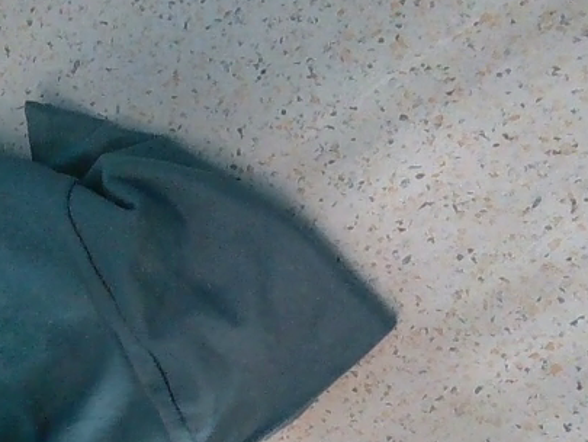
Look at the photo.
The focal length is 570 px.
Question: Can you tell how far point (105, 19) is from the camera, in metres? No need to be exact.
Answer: Seen from the camera, point (105, 19) lies at a depth of 0.28 metres.

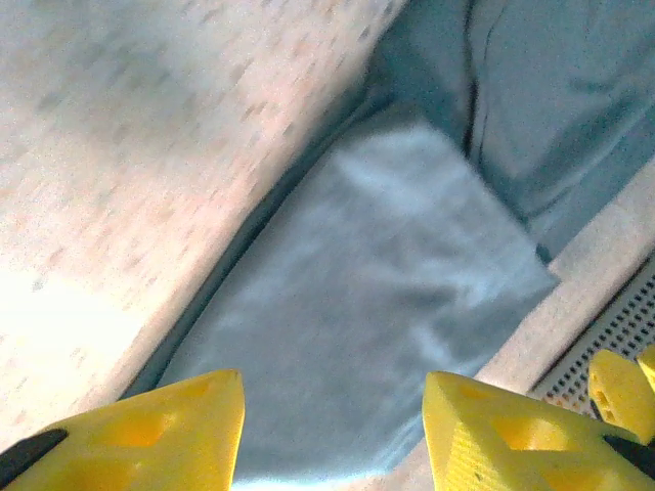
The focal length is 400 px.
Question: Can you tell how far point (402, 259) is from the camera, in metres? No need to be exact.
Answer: Seen from the camera, point (402, 259) lies at a depth of 0.18 metres.

